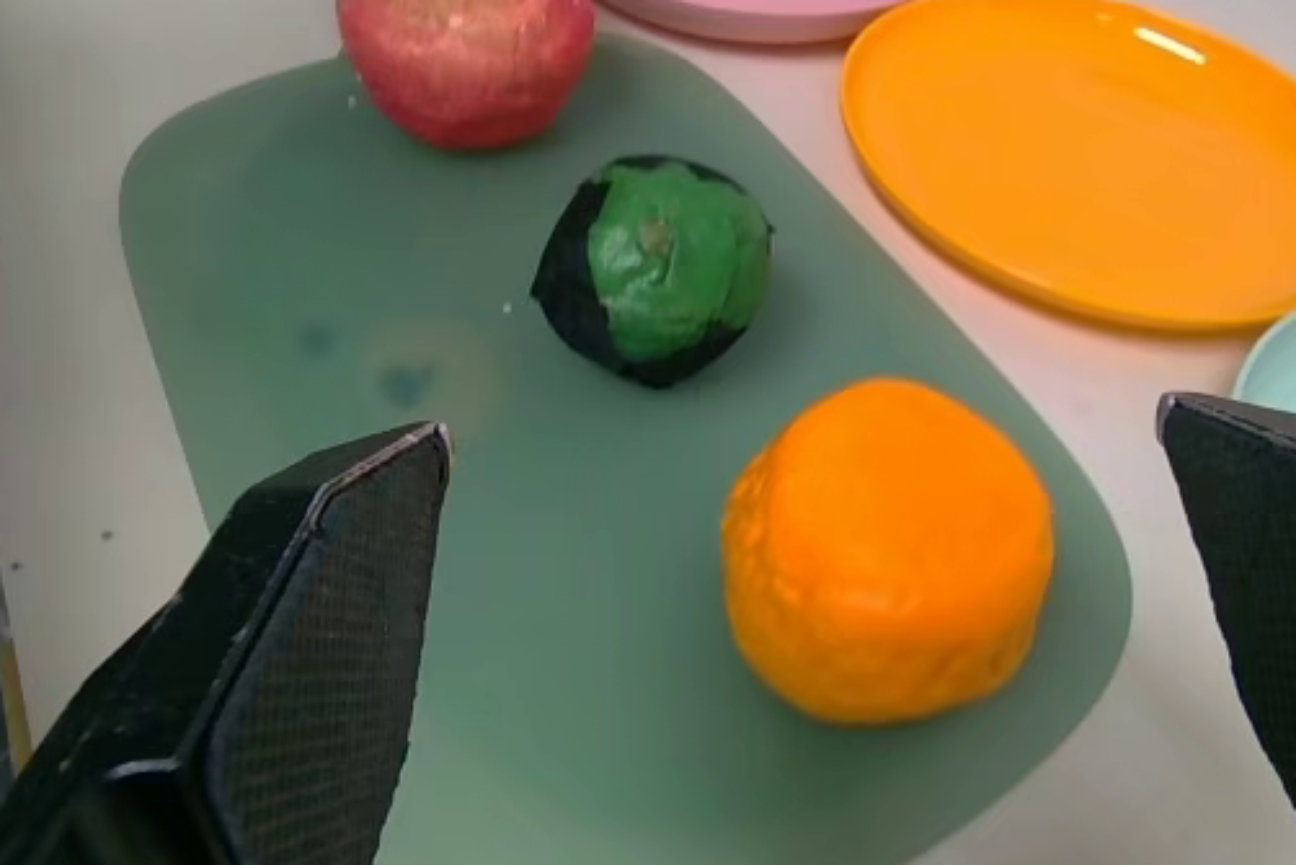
**Question:** Identify the apple and give its position relative to the camera as x, y, z in mm, using the axes x right, y down, z forward.
**Answer:** (-70, -110, 298)

